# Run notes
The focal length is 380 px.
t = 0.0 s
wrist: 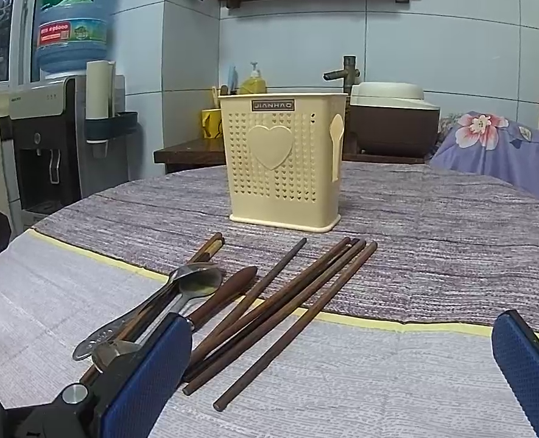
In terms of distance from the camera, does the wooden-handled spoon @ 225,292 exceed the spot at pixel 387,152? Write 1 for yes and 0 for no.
0
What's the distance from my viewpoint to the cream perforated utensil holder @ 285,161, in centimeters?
~41.2 cm
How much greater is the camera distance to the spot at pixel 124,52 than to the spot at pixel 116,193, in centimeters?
~48.9 cm
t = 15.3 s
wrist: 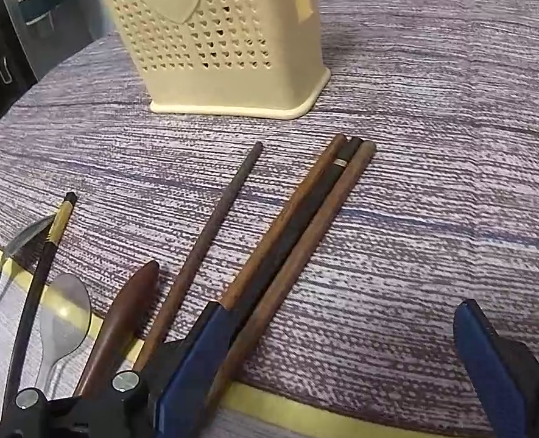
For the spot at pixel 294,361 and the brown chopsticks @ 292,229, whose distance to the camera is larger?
the brown chopsticks @ 292,229
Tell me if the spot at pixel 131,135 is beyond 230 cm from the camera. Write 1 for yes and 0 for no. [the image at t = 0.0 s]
0
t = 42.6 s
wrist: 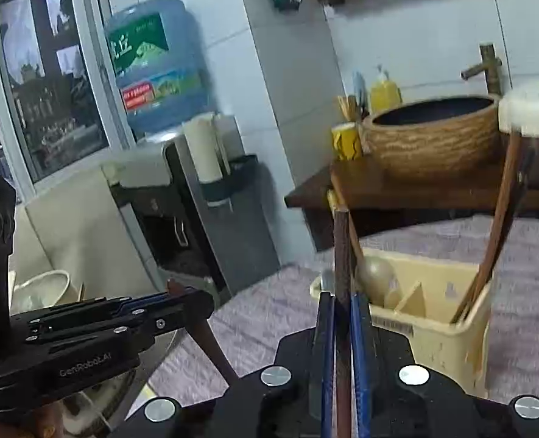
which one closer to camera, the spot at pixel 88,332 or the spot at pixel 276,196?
the spot at pixel 88,332
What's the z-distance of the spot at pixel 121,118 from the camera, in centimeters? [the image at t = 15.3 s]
~28.1 cm
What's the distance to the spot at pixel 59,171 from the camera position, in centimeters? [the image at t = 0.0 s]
~100.2 cm
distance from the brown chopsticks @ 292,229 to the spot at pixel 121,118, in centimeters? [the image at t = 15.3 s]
~19.6 cm
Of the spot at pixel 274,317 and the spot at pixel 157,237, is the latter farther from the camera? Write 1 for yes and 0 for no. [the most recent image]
1
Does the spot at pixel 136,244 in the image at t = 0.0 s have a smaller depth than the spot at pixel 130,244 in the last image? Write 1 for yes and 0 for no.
1
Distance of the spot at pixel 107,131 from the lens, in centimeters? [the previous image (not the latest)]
~27.2 cm
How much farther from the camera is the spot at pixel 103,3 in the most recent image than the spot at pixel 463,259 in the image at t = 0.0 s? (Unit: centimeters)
74.5 cm
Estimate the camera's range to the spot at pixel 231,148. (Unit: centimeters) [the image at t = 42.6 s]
~111.8 cm
